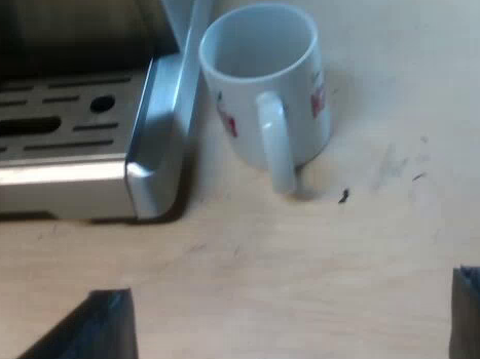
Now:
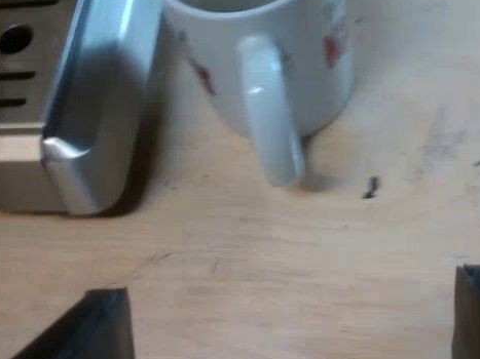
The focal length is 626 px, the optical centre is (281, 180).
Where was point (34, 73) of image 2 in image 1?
[117, 123]
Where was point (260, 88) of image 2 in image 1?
[271, 123]
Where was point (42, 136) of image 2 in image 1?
[125, 162]
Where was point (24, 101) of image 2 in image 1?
[112, 141]
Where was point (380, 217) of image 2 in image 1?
[351, 216]
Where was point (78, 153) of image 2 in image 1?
[148, 173]
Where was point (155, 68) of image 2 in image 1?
[193, 126]
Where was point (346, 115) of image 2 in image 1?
[326, 152]
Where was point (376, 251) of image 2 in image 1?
[348, 236]
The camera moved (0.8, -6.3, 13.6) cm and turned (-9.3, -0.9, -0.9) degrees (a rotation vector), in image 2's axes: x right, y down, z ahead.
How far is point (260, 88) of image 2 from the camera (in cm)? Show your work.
In image 1: (271, 123)
Lens distortion: small
Without the rotation = (271, 123) rotated by (9.3, 0.9, 0.9) degrees = (282, 18)
Parallax in y = 18 - 88 = -70 px
Pixels from centre = 18 - 180 = -162 px
Depth = (focal length * move down - pixels from centre * move ahead) / parallax = (626 * (-6.3) - (-162) * 13.6) / (-70) = (-3943.8 - (-2203.2)) / (-70) = -1740.6 / (-70) = 24.9 cm
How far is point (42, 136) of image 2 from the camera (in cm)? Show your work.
In image 1: (125, 162)
Lens distortion: small
Without the rotation = (125, 162) rotated by (9.3, 0.9, 0.9) degrees = (134, 57)
Parallax in x = 134 - 42 = 92 px
Pixels from centre = 134 - 281 = -147 px
Depth = (focal length * move right - pixels from centre * move ahead) / parallax = (626 * 0.8 - (-147) * 13.6) / 92 = (500.8 - (-1999.2)) / 92 = 2500 / 92 = 27.2 cm
